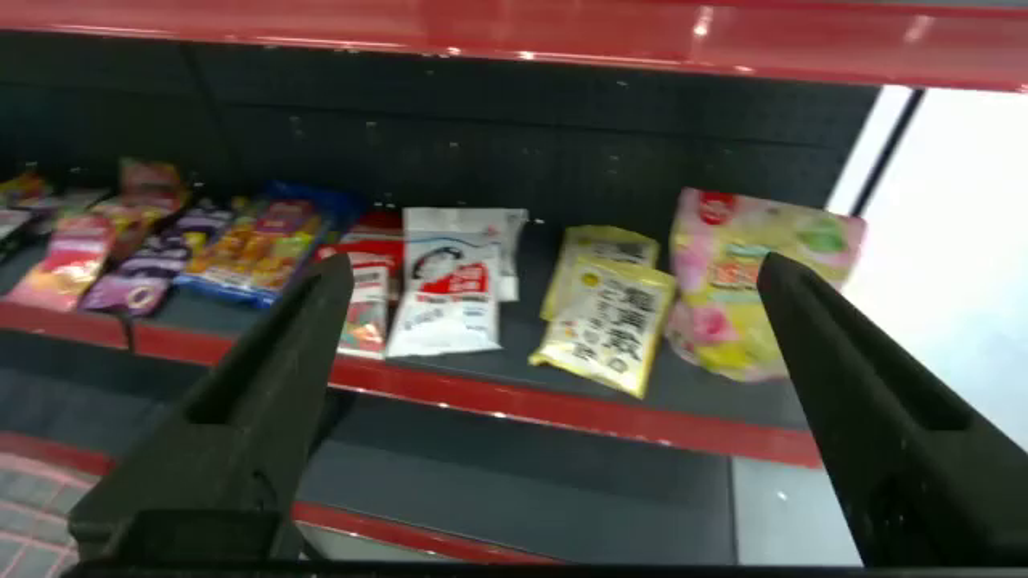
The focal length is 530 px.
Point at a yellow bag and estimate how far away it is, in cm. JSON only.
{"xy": [601, 339], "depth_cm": 62.0}
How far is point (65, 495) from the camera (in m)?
1.017
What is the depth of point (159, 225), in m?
0.828
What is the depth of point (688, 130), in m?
0.667
